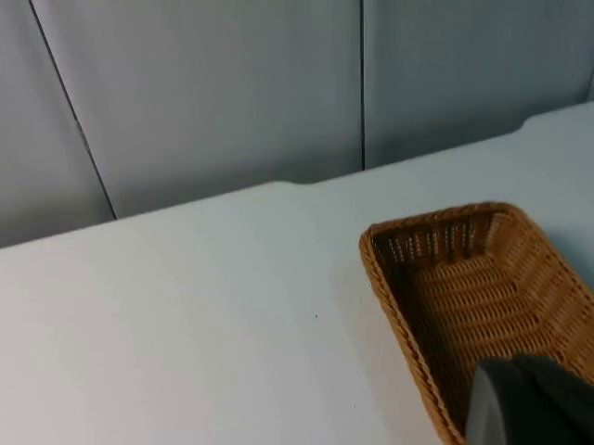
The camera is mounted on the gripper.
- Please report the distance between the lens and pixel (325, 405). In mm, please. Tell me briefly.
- Relative to the camera, pixel (325, 405) sits at a depth of 558 millimetres.
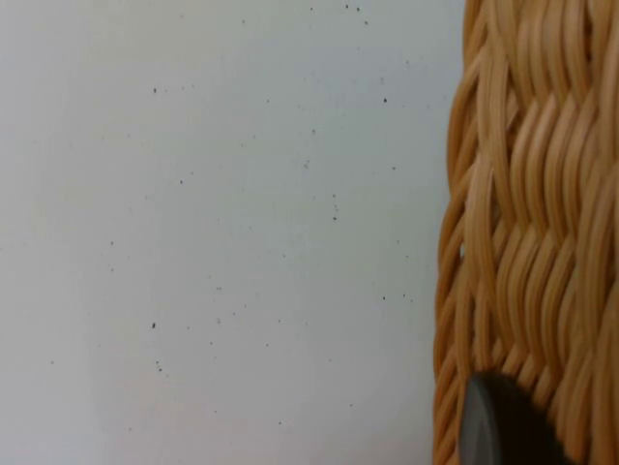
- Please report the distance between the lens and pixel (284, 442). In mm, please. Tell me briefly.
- Relative to the camera, pixel (284, 442) sits at a depth of 214 millimetres.
